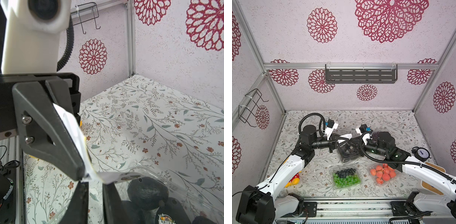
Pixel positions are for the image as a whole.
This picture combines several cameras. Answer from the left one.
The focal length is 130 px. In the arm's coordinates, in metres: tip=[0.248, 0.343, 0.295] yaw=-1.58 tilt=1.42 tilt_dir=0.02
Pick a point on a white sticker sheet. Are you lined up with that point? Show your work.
White sticker sheet: at (71, 124)
Where the gripper would land, going straight down: (96, 181)
Gap right in the picture ≈ -0.007 m
Gap up in the picture ≈ 0.014 m
Picture right, in the arm's axes = (cos(yaw), sin(yaw)) = (cos(-1.58), sin(-1.58)) = (-0.009, -1.000)
Picture up, in the arm's axes = (-sin(yaw), cos(yaw)) = (1.000, -0.009)
Move = gap right × picture right + gap up × picture up = -0.007 × (-0.009, -1.000) + 0.014 × (1.000, -0.009) = (0.014, 0.007) m
Goal = tip + move = (0.248, 0.343) + (0.014, 0.007) = (0.262, 0.350) m
Length of the move = √(0.014² + 0.007²) = 0.016 m
Lined up (within 0.02 m)? 0.016 < 0.02, so yes
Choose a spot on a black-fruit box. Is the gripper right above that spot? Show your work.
Black-fruit box: at (147, 192)
Where the gripper would land, going straight down: (96, 181)
Gap right in the picture ≈ 0.061 m
Gap up in the picture ≈ 0.073 m (as if seen from straight overhead; perspective puts the point's pixel below the landing spot)
Picture right, in the arm's axes = (cos(yaw), sin(yaw)) = (cos(-1.58), sin(-1.58)) = (-0.009, -1.000)
Picture up, in the arm's axes = (-sin(yaw), cos(yaw)) = (1.000, -0.009)
Move = gap right × picture right + gap up × picture up = 0.061 × (-0.009, -1.000) + 0.073 × (1.000, -0.009) = (0.072, -0.062) m
Goal = tip + move = (0.248, 0.343) + (0.072, -0.062) = (0.320, 0.281) m
Length of the move = √(0.072² + (-0.062)²) = 0.095 m
Lined up (within 0.02 m)? 0.095 ≥ 0.02, so no
